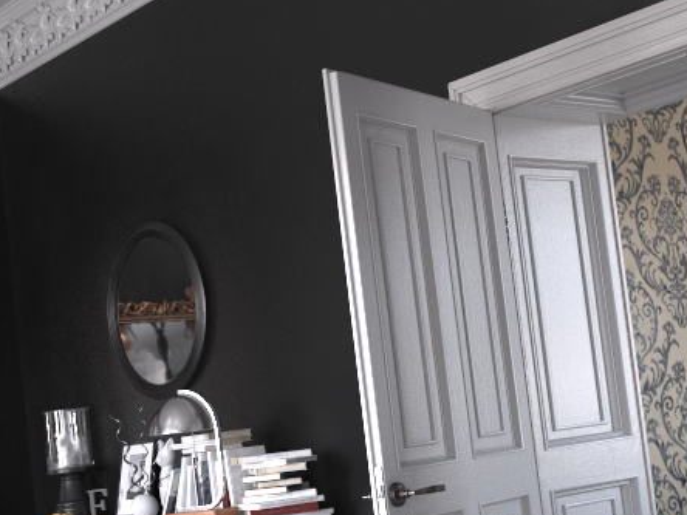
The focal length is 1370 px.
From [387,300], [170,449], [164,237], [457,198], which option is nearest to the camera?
[387,300]

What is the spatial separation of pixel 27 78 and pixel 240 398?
2.73m

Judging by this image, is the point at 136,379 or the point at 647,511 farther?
the point at 136,379

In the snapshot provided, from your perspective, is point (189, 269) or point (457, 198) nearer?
point (457, 198)

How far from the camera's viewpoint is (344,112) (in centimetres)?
447

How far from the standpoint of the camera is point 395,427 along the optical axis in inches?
173

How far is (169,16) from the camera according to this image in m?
7.04

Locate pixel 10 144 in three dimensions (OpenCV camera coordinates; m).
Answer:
(-2.02, -0.68, 8.38)

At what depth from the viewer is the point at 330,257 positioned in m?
6.08

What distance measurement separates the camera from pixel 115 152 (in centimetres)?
746

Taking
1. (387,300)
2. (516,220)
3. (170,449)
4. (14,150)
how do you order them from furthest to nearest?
(14,150) > (170,449) > (516,220) > (387,300)

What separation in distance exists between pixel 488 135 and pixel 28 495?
168 inches

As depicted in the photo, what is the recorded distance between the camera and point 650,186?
8.80 metres

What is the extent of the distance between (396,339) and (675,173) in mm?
4964

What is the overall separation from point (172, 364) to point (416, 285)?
2613 millimetres

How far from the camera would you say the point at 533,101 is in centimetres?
523

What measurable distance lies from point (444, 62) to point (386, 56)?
0.35 metres

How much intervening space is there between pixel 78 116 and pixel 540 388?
356 centimetres

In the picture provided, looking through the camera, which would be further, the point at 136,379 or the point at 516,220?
the point at 136,379

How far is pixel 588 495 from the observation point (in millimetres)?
5435

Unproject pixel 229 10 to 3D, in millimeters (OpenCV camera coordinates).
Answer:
(-542, -1178, 6641)

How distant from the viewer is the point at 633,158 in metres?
8.73

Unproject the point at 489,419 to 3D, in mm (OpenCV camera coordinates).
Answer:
(532, 591, 4960)
